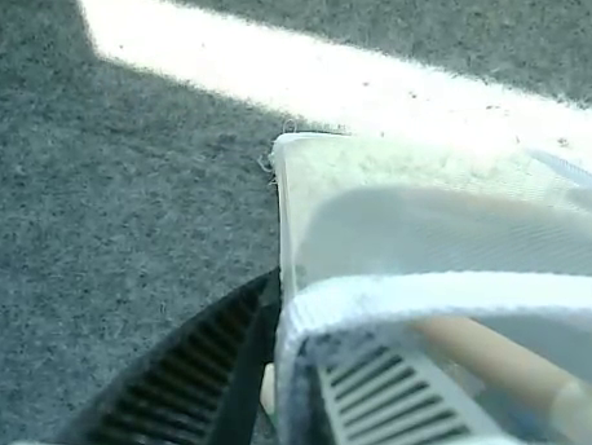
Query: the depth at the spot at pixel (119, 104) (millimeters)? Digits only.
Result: 296
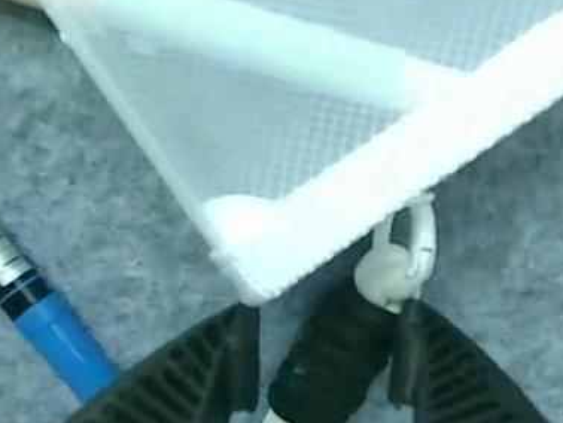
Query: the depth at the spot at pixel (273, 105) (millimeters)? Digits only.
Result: 133
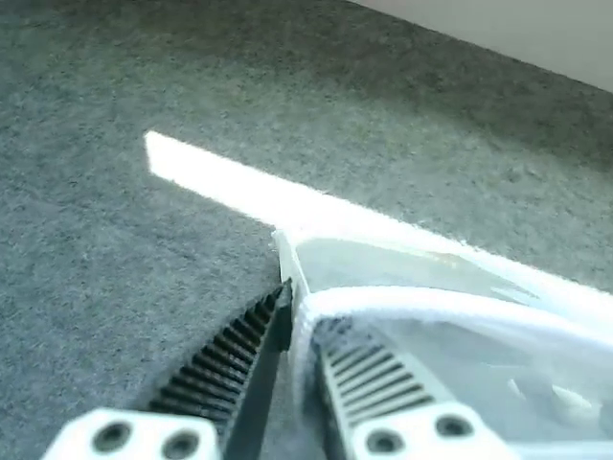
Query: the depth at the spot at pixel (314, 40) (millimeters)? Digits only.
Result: 436
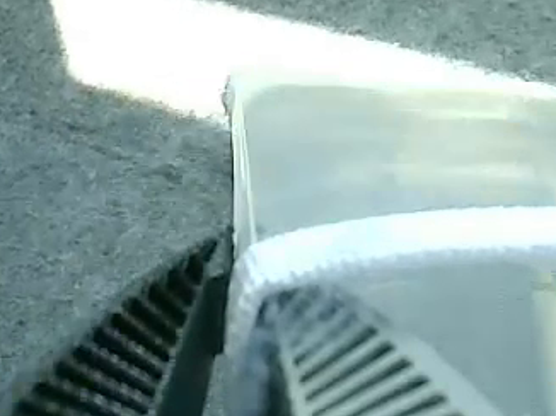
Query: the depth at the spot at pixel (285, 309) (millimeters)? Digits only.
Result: 108
